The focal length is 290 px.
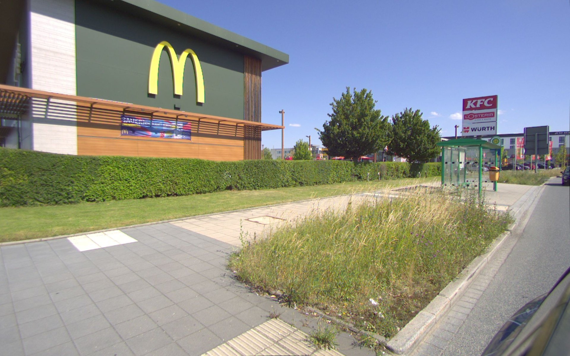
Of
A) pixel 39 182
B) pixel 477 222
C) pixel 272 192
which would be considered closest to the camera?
pixel 477 222

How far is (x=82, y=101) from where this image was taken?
538 inches

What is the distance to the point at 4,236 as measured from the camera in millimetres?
5175

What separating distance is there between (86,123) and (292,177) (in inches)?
410

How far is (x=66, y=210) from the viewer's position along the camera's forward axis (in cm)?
797

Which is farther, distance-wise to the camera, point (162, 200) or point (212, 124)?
point (212, 124)

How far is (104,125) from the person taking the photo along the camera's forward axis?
14716 millimetres

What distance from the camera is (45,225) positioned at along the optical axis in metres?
6.08

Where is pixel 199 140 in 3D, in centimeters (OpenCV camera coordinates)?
(-514, -208, 1845)

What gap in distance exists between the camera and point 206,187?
479 inches

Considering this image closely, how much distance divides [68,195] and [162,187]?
281 cm

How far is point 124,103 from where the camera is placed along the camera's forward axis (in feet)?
47.4

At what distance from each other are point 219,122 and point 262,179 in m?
7.15

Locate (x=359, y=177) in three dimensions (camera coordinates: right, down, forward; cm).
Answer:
(558, 18, 2114)

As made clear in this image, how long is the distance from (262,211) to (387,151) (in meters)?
24.0

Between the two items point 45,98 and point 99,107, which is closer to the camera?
point 45,98

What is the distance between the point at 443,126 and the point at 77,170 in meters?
29.2

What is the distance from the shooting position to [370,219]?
5997 millimetres

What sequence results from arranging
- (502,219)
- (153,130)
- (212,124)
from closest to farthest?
(502,219) → (153,130) → (212,124)

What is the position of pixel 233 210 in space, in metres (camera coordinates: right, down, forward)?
(-1.36, 0.98, 8.35)

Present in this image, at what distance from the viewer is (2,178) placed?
8017 millimetres

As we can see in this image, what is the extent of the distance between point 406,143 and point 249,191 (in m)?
19.3

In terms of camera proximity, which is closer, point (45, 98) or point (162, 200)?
point (162, 200)
